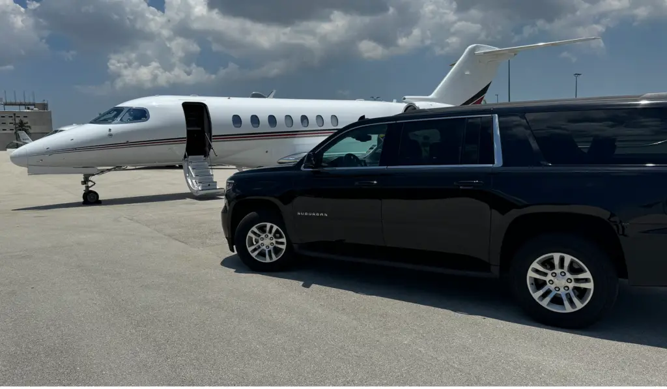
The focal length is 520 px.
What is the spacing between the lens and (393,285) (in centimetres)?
579

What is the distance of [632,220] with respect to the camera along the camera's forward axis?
4074 millimetres

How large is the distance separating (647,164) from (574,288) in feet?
3.77

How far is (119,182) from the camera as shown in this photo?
66.9 ft

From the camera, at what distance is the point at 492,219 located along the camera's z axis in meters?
4.69

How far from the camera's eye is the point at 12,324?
4531 mm

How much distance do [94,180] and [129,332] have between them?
19966 millimetres

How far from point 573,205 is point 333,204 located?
2443 mm

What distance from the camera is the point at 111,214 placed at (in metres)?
11.4

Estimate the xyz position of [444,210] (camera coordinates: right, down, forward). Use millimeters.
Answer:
(1054, 155, 4961)

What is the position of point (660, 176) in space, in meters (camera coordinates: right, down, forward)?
(2.48, -0.13, 3.97)

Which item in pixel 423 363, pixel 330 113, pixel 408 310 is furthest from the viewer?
pixel 330 113

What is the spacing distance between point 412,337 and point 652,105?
2.69 m

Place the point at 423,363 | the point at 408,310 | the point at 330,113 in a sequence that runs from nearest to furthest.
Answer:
1. the point at 423,363
2. the point at 408,310
3. the point at 330,113

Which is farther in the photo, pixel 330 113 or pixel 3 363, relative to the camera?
pixel 330 113

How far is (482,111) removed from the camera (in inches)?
198

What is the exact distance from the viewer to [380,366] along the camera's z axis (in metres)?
3.66

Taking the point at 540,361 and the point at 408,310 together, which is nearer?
the point at 540,361

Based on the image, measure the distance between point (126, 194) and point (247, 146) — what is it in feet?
13.0

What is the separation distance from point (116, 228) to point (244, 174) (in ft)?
14.1

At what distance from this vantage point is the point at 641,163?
4211 mm

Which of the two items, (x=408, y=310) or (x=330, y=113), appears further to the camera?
(x=330, y=113)

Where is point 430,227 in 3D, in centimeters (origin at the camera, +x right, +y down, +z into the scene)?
(93, 31, 505)
